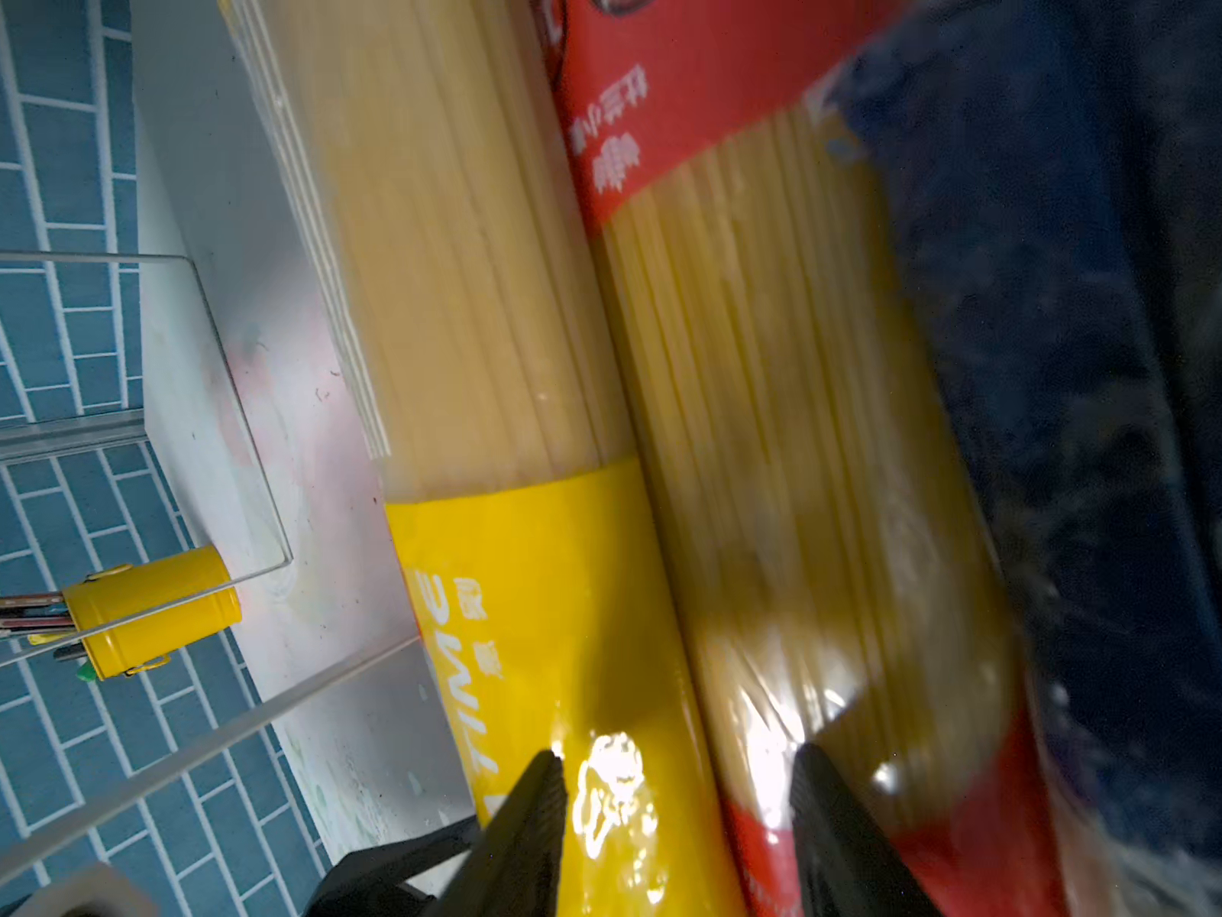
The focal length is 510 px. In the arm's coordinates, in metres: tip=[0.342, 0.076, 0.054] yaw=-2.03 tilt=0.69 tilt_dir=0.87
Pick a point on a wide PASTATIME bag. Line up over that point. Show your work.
Wide PASTATIME bag: at (400, 93)
Going straight down, the gripper lands at: (668, 760)
Gap right in the image ≈ -0.050 m
Gap up in the image ≈ 0.106 m
Image right, in the arm's axes = (cos(yaw), sin(yaw)) = (cos(-2.03), sin(-2.03)) = (-0.443, -0.896)
Image up, in the arm's axes = (-sin(yaw), cos(yaw)) = (0.896, -0.443)
Move = gap right · image right + gap up · image up = -0.050 · (-0.443, -0.896) + 0.106 · (0.896, -0.443) = (0.117, -0.002) m
Target = tip + move = (0.342, 0.076) + (0.117, -0.002) = (0.459, 0.074) m
Length of the move = √(0.117² + (-0.002)²) = 0.117 m
Lined up before the move (within 0.02 m)? 0.117 ≥ 0.02, so no
